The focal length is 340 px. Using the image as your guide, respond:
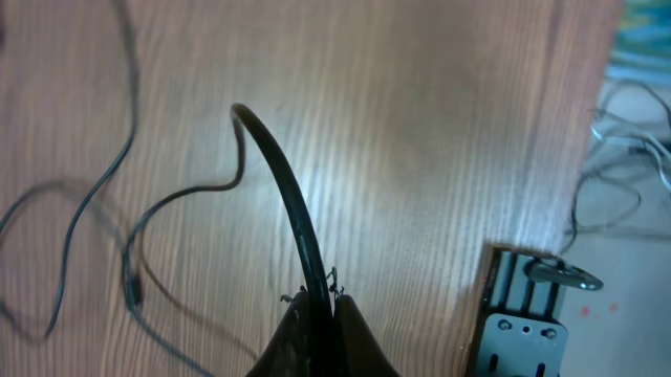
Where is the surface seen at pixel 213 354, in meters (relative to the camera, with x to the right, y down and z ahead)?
(-0.121, 0.171, 0.344)

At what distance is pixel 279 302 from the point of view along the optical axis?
0.333 meters

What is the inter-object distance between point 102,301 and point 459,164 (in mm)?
380

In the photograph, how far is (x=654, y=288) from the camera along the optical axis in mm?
991

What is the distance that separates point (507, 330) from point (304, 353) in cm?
31.2

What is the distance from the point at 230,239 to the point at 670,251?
1.256 meters

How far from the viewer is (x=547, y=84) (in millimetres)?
292

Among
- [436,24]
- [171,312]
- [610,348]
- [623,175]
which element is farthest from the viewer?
[610,348]

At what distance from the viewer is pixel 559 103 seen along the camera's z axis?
293 millimetres

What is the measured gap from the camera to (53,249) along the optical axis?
0.346 meters

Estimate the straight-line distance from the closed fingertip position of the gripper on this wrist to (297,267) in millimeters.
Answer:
239

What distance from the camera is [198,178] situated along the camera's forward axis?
0.326m

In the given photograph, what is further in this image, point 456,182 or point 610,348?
point 610,348

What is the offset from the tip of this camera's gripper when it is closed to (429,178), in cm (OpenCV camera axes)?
(8.8, -4.3, 21.4)

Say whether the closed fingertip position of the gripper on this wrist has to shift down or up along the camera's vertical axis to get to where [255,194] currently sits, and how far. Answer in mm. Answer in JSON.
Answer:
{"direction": "up", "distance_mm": 28}

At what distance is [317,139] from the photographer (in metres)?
0.313

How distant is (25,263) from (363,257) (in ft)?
1.147

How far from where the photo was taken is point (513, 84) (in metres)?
0.294

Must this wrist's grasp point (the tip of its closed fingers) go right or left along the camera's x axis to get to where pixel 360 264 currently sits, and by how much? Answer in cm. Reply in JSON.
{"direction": "right", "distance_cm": 2.6}

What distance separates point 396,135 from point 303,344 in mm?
262

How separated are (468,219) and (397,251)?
71mm

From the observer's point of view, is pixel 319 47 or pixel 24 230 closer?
pixel 319 47

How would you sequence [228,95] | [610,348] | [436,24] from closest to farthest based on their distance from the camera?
[436,24]
[228,95]
[610,348]

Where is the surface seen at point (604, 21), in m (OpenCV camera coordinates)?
(0.229, -0.140, 0.284)

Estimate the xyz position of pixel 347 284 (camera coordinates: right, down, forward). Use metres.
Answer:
(0.014, 0.093, 0.325)

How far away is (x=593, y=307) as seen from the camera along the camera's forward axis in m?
1.021
